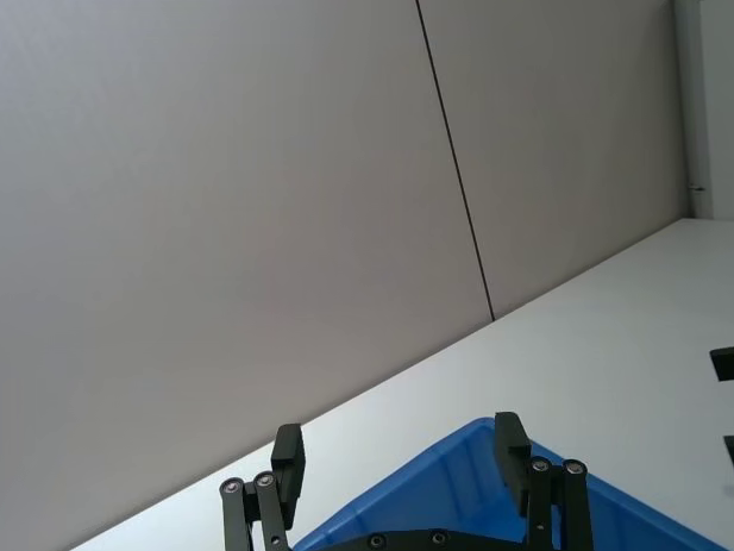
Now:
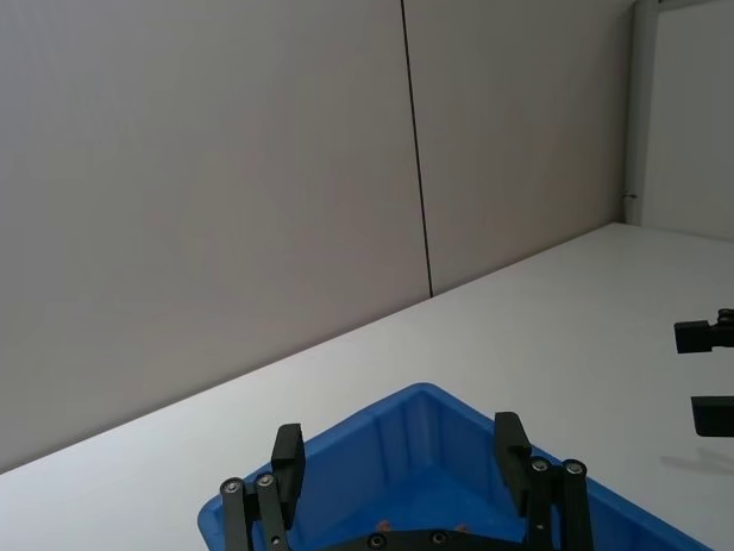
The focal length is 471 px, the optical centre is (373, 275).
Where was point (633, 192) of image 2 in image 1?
[699, 185]
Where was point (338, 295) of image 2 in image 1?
[401, 330]
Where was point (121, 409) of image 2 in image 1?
[215, 456]
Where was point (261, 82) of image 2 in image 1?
[306, 145]
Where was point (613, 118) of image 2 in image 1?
[666, 113]
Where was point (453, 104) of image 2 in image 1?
[492, 130]
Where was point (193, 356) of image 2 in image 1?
[272, 401]
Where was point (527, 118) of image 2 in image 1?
[571, 130]
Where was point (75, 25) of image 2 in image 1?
[146, 128]
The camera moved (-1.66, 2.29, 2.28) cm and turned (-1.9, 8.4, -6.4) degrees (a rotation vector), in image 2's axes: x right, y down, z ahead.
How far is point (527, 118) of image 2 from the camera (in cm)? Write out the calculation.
Match in image 1: (571, 130)
Lens distortion: small
Without the rotation = (571, 130) rotated by (1.9, -8.4, 6.4) degrees = (510, 139)
Shift in y = 139 - 118 = 21 px
Pixels from centre = 139 - 275 = -136 px
Depth = (focal length * move down - pixels from centre * move ahead) / shift = (471 * 2.29 - (-136) * 2.28) / 21 = (1078.59 - (-310.08)) / 21 = 1388.67 / 21 = 66.1 cm
